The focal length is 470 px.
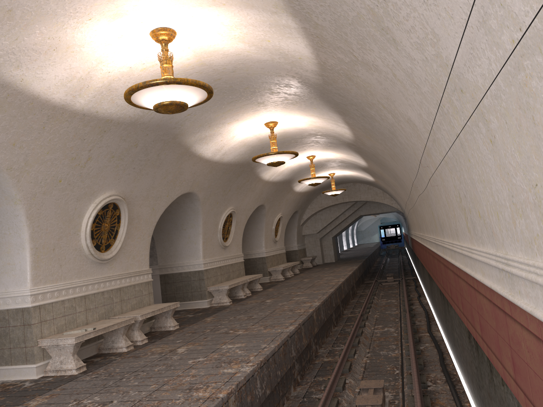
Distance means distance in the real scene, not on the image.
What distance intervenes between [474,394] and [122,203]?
247 inches

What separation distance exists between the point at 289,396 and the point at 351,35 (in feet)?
19.0

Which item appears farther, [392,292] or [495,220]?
[392,292]

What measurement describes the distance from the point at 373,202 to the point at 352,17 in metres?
23.1

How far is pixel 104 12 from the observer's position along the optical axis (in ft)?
15.8

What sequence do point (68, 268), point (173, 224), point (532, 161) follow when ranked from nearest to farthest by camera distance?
point (532, 161) → point (68, 268) → point (173, 224)

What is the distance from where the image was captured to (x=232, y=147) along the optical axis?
10.9 meters

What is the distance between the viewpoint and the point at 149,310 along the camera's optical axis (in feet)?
28.1

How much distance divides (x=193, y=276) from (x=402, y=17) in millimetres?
10546

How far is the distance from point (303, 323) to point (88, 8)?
243 inches

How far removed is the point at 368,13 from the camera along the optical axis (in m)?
3.13

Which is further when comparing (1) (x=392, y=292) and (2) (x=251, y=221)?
(1) (x=392, y=292)

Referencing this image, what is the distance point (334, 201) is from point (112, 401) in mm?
19877

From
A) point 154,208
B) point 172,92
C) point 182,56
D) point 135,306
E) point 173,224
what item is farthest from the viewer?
point 173,224

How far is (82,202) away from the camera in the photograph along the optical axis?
293 inches

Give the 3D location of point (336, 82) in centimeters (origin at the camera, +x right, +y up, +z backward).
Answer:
(85, 157, -612)

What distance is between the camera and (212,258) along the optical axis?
42.4 feet

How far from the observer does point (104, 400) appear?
4998 millimetres

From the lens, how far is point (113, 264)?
27.9 ft

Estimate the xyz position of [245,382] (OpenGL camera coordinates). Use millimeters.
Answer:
(-295, -2017, -5284)

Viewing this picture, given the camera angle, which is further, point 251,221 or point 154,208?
point 251,221

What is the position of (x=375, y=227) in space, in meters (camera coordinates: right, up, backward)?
(13.36, -3.11, -60.59)

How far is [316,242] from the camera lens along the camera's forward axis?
25.9 m
